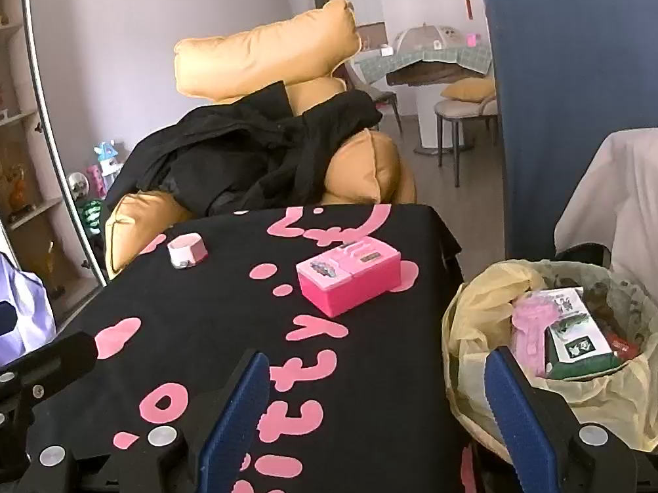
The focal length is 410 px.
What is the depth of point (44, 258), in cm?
156.7
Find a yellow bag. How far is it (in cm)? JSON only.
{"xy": [622, 400], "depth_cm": 28.3}
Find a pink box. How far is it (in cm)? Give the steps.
Pixel: (341, 278)
Opposite edges: (304, 295), (400, 253)
Span in the image = √((400 - 304)² + (295 - 253)²) = 105 px
Real span ≈ 12.6 cm
Depth = focal length × real span / span in the image = 410 × 12.6 / 105 = 49.2 cm
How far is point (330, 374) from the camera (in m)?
0.382
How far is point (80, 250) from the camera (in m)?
1.731
